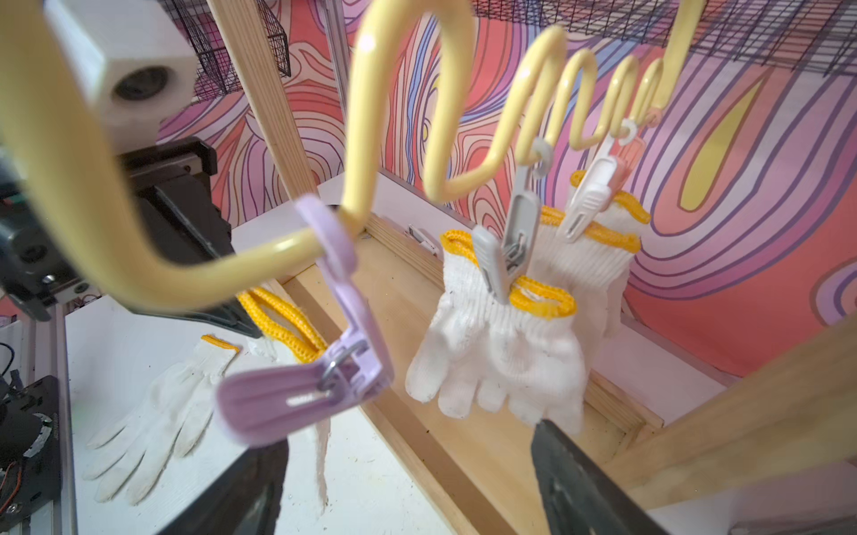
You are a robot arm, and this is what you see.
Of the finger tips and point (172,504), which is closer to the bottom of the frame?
Point (172,504) is closer to the bottom edge than the finger tips.

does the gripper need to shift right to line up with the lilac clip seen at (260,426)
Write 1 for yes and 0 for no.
0

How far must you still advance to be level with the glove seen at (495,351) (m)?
Still 0.110 metres.

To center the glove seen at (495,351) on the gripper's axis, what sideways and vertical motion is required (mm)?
It's 59 millimetres right and 63 millimetres down in the gripper's frame.

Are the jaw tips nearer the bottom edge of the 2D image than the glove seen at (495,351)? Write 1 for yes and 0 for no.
1.

